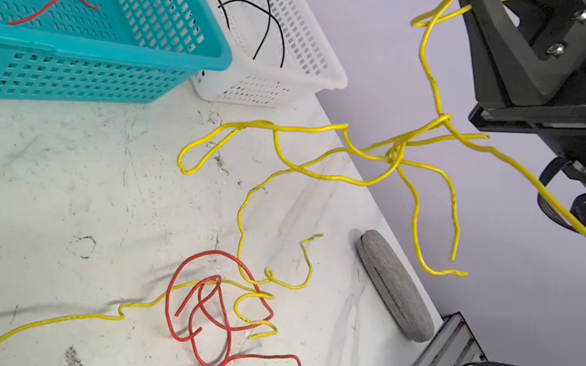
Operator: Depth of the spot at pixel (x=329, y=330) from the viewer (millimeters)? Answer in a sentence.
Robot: Seen from the camera, the spot at pixel (x=329, y=330) lies at a depth of 483 millimeters.
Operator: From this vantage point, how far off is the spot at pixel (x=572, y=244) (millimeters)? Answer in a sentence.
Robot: From the viewpoint of this photo, the spot at pixel (x=572, y=244) is 686 millimeters away.
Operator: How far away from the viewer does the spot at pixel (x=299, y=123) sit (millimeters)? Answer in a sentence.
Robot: The camera depth at the spot at pixel (x=299, y=123) is 692 millimeters.
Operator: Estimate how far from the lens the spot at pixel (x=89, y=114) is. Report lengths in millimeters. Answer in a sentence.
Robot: From the viewpoint of this photo, the spot at pixel (x=89, y=114) is 370 millimeters away.
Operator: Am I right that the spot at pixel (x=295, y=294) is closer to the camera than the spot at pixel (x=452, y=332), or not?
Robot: yes
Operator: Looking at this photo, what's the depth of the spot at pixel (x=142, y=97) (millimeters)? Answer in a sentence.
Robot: The spot at pixel (x=142, y=97) is at a depth of 412 millimeters.
